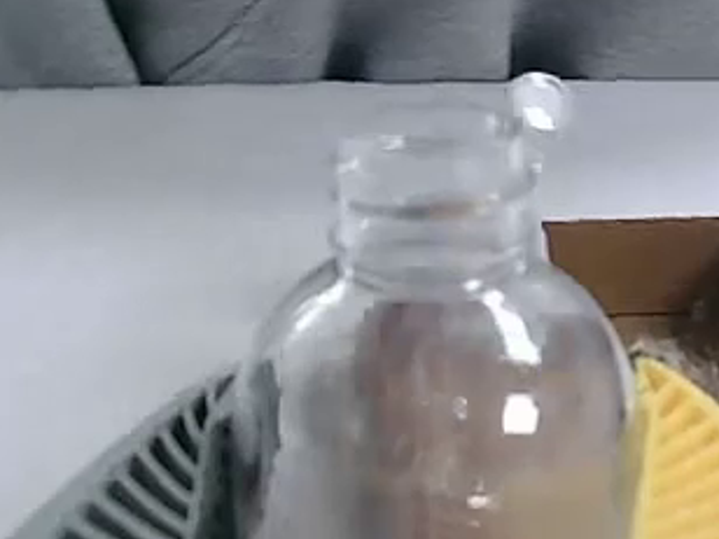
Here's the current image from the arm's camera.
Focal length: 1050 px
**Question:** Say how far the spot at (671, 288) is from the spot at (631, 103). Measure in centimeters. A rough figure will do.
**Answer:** 14 centimeters

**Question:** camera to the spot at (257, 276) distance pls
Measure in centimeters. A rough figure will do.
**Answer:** 42 centimeters

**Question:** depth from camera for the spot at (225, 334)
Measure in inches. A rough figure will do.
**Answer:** 16 inches

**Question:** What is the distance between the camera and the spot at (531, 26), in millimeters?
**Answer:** 483 millimeters

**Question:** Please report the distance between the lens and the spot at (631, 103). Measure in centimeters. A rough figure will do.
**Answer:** 50 centimeters

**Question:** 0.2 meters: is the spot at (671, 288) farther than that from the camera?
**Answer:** yes

